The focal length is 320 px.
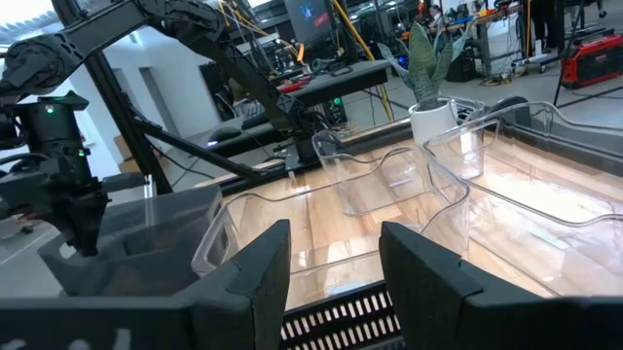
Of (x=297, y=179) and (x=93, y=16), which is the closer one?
(x=93, y=16)

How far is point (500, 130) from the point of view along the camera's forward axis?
593 millimetres

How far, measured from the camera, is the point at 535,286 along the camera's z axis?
27.7 cm

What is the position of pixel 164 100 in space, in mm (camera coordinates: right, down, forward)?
(-1902, -1000, 4137)

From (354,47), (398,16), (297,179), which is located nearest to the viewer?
(297,179)

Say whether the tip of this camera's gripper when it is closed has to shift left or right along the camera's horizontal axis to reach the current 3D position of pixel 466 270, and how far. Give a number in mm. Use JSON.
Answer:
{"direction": "right", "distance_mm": 24}

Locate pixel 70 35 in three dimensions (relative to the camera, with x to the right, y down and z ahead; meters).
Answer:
(-0.321, -0.190, 0.419)

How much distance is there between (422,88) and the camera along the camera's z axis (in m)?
0.622

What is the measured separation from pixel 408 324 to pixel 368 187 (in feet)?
1.353

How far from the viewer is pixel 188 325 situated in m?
0.035

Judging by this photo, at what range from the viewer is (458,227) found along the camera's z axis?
327 millimetres

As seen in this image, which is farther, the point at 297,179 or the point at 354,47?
the point at 354,47

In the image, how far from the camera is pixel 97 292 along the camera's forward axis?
40.2 cm

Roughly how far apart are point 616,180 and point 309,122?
515mm

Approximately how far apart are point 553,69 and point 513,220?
4026 millimetres

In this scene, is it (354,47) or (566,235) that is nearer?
(566,235)

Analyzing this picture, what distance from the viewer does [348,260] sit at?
0.372m

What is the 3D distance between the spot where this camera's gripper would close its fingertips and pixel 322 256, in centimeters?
32.0

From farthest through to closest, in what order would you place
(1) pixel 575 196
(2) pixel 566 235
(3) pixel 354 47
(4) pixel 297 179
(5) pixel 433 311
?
1. (3) pixel 354 47
2. (4) pixel 297 179
3. (1) pixel 575 196
4. (2) pixel 566 235
5. (5) pixel 433 311

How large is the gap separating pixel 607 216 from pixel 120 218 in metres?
0.600

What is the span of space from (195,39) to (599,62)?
3.460m

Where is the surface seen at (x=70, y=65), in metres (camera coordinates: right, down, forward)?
(-0.310, -0.144, 0.405)

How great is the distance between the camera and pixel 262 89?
64.2cm

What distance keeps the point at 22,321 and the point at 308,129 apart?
0.693m

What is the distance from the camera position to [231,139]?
997 mm

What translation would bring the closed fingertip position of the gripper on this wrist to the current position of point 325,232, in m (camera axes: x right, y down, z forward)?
(0.013, 0.065, 0.358)

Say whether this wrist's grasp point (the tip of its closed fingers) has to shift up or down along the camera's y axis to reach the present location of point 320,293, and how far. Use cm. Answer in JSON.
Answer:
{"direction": "down", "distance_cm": 11.3}
